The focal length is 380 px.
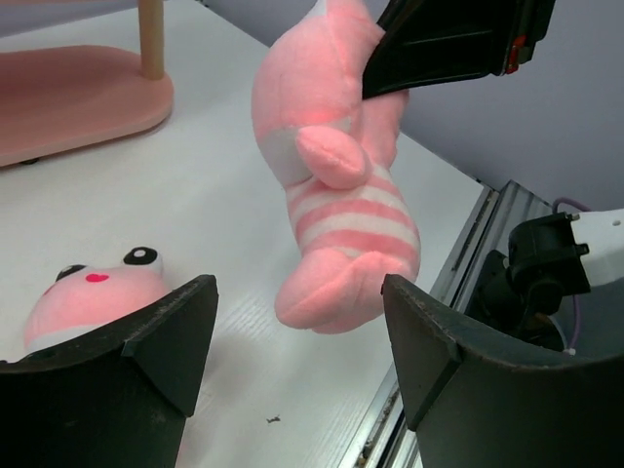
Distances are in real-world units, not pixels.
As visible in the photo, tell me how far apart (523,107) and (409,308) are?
0.634 meters

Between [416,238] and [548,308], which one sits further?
[548,308]

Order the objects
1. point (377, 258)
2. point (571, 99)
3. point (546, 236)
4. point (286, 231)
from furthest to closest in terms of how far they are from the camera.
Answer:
1. point (571, 99)
2. point (286, 231)
3. point (546, 236)
4. point (377, 258)

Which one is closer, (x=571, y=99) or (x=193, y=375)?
(x=193, y=375)

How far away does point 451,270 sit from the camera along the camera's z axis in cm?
52.9

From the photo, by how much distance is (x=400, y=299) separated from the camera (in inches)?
4.85

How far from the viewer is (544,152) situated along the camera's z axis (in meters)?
0.635

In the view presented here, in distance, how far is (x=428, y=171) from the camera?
25.48 inches

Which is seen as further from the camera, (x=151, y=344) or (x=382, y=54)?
(x=382, y=54)

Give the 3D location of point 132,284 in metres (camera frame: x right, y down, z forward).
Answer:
(-0.143, 0.035, 0.296)

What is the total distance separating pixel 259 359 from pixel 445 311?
0.304 metres

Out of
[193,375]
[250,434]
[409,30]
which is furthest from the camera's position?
[250,434]

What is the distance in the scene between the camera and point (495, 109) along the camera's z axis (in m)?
0.636

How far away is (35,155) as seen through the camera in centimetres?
42.0

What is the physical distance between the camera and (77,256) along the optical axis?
0.382m

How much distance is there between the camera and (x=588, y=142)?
0.595m

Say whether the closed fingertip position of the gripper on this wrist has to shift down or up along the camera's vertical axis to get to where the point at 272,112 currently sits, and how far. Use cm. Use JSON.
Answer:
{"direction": "up", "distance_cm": 8.0}

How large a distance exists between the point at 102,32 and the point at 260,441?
25.92 inches

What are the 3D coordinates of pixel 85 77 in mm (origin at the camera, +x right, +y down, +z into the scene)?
(-303, -214, 498)

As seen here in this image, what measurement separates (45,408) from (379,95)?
0.703ft

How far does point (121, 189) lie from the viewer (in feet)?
1.459

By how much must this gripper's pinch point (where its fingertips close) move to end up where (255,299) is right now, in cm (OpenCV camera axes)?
(-5.8, 4.9, 26.3)

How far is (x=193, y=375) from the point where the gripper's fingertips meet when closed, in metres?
0.051

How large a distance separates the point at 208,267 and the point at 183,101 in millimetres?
292

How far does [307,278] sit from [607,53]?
0.602 m

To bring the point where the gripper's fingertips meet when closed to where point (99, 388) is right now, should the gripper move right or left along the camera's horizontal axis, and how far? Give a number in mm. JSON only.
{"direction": "left", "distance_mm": 34}

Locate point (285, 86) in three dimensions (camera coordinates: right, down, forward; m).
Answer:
(-0.015, -0.075, 0.187)
